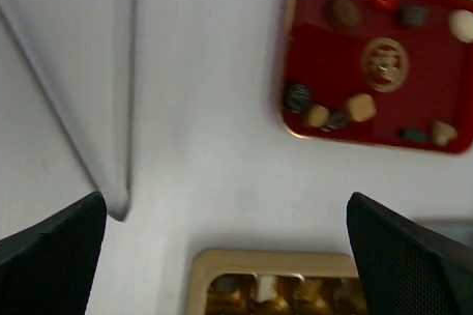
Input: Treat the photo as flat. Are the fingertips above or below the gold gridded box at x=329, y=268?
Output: Above
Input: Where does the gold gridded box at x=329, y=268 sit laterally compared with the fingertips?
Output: Right 9.2 cm
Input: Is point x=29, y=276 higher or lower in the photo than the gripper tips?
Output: Lower
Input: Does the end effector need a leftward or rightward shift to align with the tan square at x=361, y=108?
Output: Right
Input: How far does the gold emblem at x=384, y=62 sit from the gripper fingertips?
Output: Approx. 33.3 cm
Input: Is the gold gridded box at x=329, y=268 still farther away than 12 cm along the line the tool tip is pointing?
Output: No
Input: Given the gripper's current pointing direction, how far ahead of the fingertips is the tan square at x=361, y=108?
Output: Approx. 21.2 cm
